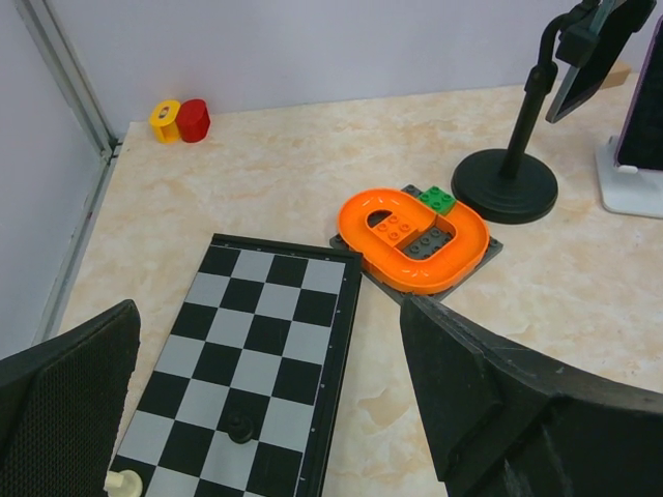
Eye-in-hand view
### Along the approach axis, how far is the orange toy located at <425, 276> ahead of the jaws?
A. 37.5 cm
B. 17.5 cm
B.

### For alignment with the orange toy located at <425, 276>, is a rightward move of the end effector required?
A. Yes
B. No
A.

